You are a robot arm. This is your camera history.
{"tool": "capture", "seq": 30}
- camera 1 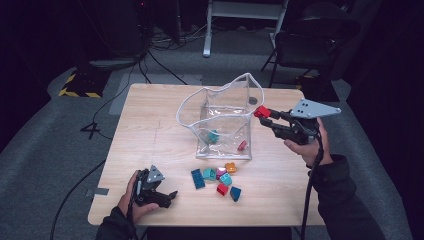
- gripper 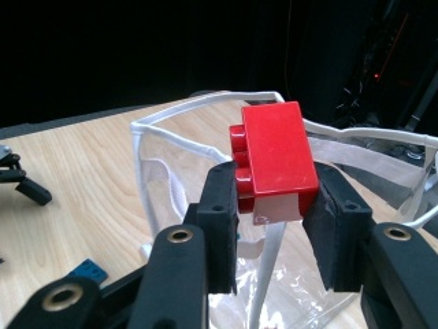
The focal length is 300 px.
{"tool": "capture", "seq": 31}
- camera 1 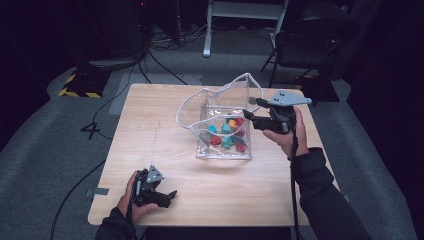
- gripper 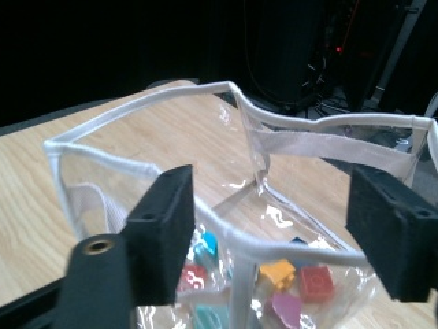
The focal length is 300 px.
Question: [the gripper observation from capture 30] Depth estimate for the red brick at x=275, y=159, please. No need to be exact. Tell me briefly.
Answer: About 9 centimeters.

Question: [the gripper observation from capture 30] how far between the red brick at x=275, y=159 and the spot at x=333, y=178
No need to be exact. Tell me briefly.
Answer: It comes to 2 centimeters.

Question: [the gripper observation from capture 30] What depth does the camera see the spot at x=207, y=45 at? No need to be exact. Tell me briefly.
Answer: It's about 160 centimeters away.

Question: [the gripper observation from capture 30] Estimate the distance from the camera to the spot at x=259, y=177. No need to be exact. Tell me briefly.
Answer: Close to 9 centimeters.

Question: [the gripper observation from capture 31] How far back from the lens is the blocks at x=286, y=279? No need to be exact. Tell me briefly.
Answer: Somewhere near 32 centimeters.

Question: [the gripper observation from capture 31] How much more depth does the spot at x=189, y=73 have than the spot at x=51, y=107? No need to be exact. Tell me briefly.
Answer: Estimated 33 centimeters.

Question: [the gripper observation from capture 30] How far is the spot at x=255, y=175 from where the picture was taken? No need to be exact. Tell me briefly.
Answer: Estimated at 9 centimeters.

